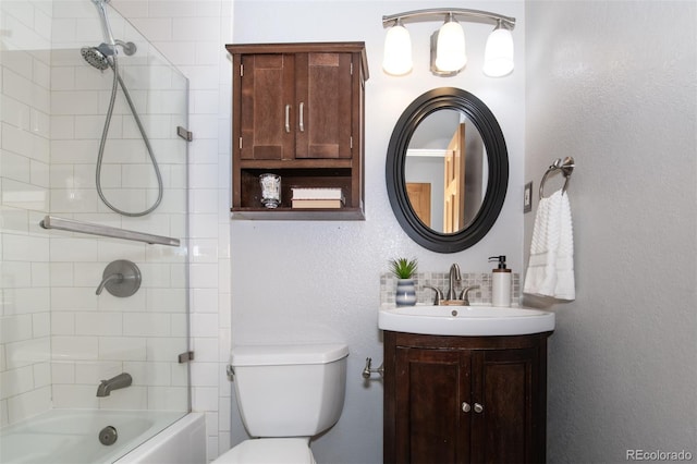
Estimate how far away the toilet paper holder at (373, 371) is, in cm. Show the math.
Endpoints: (362, 370), (384, 370)
True span ≈ 9.0 cm
Span in pixels = 384 − 362 = 22 px
Focal length ≈ 440 px
Depth = focal length × true span / span in pixels = 440 × 9.0 / 22 = 180.0 cm
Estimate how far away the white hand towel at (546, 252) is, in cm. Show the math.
Endpoints: (559, 190), (558, 300)
True span ≈ 37.9 cm
Span in pixels = √((559 − 558)² + (300 − 190)²) = 110 px
Depth = focal length × true span / span in pixels = 440 × 37.9 / 110 = 151.6 cm
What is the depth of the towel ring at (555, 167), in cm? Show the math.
Endpoints: (572, 158), (539, 199)
True span ≈ 18.9 cm
Span in pixels = √((572 − 539)² + (199 − 158)²) = 53 px
Depth = focal length × true span / span in pixels = 440 × 18.9 / 53 = 156.9 cm
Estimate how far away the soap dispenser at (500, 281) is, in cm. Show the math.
Endpoints: (499, 255), (503, 307)
True span ≈ 22.7 cm
Span in pixels = √((503 − 499)² + (307 − 255)²) = 52 px
Depth = focal length × true span / span in pixels = 440 × 22.7 / 52 = 192.1 cm
